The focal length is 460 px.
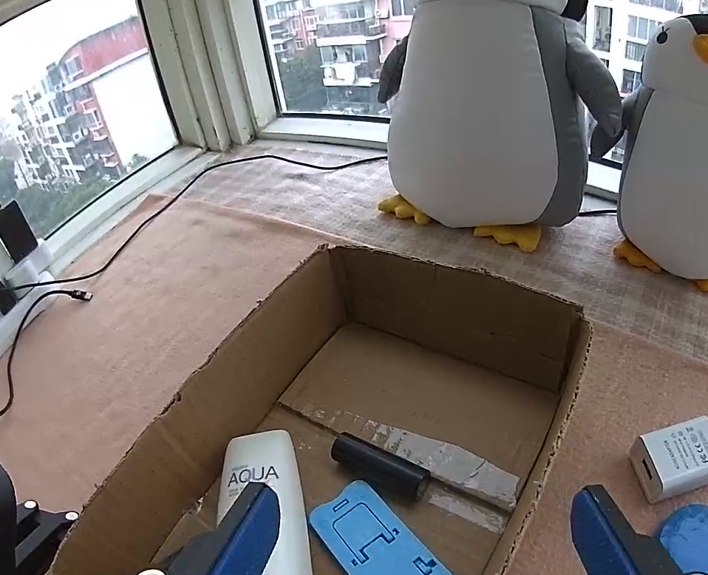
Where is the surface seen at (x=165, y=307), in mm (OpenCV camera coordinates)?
(-166, 12, 378)

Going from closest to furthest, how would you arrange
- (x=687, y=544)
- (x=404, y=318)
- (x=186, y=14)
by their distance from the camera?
(x=687, y=544) < (x=404, y=318) < (x=186, y=14)

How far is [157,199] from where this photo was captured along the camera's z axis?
562 millimetres

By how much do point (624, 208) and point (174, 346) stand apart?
0.367 m

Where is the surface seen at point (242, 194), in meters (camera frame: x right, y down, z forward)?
(-0.131, -0.111, 0.520)

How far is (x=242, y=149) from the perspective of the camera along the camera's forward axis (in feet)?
2.085

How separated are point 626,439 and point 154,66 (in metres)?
0.709

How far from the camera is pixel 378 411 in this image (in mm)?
251

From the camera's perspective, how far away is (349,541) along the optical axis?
0.626 ft

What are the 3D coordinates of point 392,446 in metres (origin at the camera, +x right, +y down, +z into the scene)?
(0.019, 0.084, 0.230)

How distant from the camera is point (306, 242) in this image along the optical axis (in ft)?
1.337

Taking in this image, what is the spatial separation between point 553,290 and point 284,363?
19.6cm

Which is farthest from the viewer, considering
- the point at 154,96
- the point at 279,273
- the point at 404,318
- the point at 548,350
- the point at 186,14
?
the point at 154,96

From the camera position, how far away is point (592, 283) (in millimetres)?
310

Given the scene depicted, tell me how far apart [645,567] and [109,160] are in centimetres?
69.8

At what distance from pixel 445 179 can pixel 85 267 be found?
0.415 meters

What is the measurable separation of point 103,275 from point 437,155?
0.367 m

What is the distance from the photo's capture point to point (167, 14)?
0.516 metres

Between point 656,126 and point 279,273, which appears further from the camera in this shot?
point 279,273

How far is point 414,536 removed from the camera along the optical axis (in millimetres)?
186

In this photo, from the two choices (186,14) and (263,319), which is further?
(186,14)

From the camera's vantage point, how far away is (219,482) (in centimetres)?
23.6

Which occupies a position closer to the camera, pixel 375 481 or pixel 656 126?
pixel 375 481
